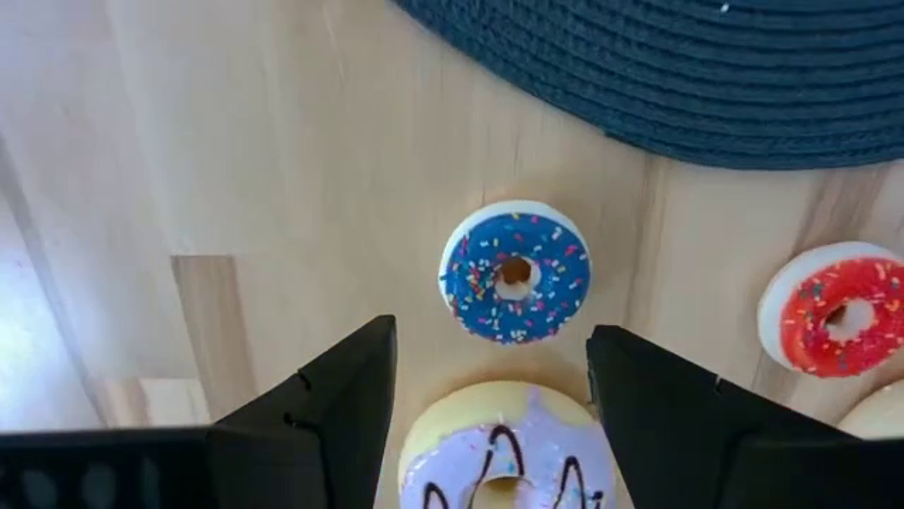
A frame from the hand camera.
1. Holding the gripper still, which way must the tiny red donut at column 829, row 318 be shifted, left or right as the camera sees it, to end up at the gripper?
left
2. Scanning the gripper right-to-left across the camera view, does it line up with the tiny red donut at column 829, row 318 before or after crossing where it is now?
before
